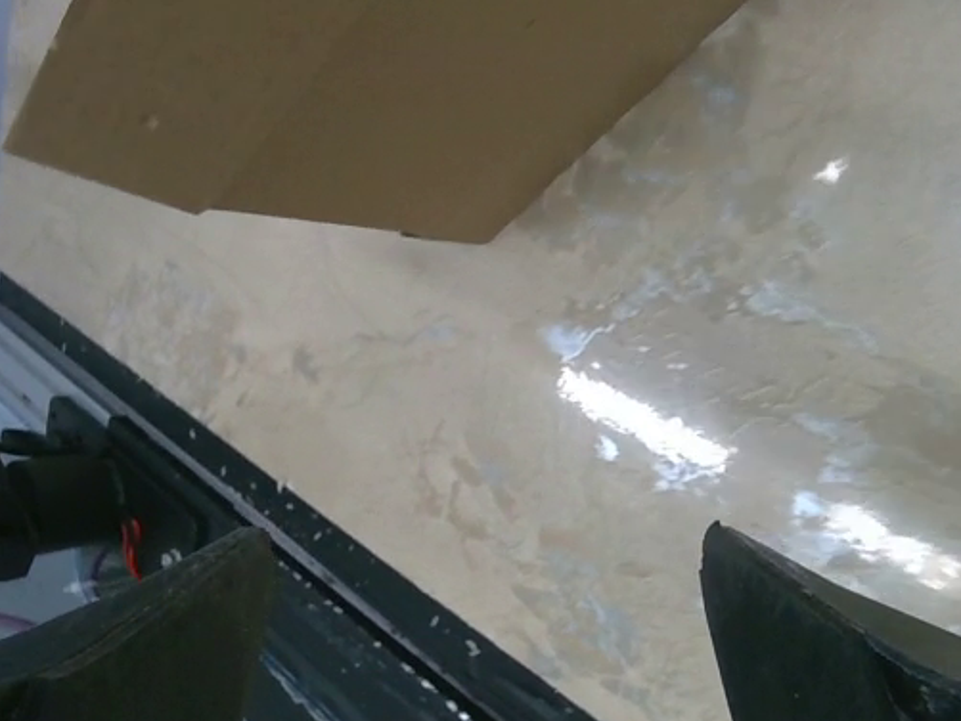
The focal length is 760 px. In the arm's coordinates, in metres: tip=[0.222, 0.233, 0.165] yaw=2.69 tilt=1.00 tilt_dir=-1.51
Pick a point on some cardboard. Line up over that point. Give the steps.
Cardboard: pixel (408, 106)
Going straight down, the gripper lands at: (740, 482)
Offset right in the image ≈ -0.053 m
Offset up in the image ≈ 0.110 m
Image right, in the arm's axes = (cos(yaw), sin(yaw)) = (cos(2.69), sin(2.69)) = (-0.900, 0.436)
Image up, in the arm's axes = (-sin(yaw), cos(yaw)) = (-0.436, -0.900)
Move = offset right × image right + offset up × image up = -0.053 × (-0.900, 0.436) + 0.110 × (-0.436, -0.900) = (0.000, -0.122) m
New position = tip + move = (0.222, 0.233) + (0.000, -0.122) = (0.222, 0.111) m
Length of the move = √(0.000² + (-0.122)²) = 0.122 m
Lined up before the move (within 0.02 m)? 0.122 ≥ 0.02, so no
